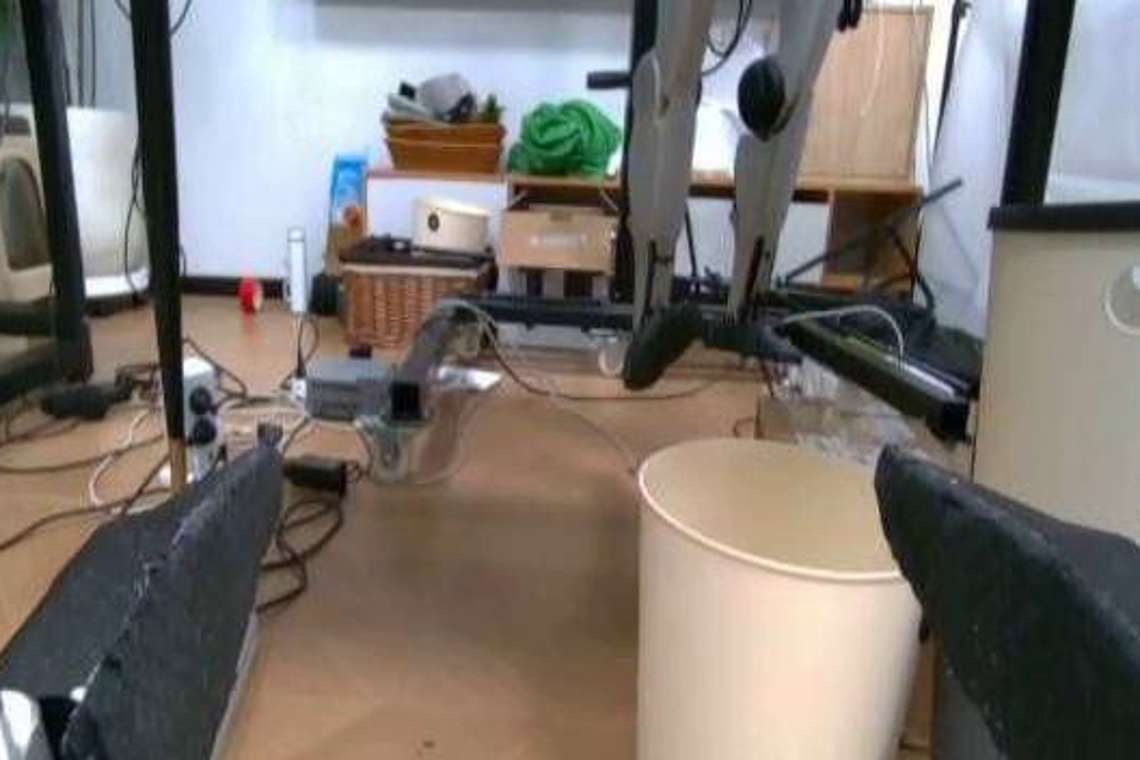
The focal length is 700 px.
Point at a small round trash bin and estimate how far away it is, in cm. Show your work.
Position in the image: (778, 601)
Edge pixels: (640, 677), (910, 680)
Span in the image = sqrt((910 - 640)^2 + (680 - 677)^2) = 270 px
Actual span ≈ 18.8 cm
Distance from the camera = focal length * actual span / span in the image = 700 * 18.8 / 270 = 48.7 cm
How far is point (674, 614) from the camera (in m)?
0.508
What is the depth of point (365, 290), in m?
2.056
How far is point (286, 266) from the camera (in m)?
2.477
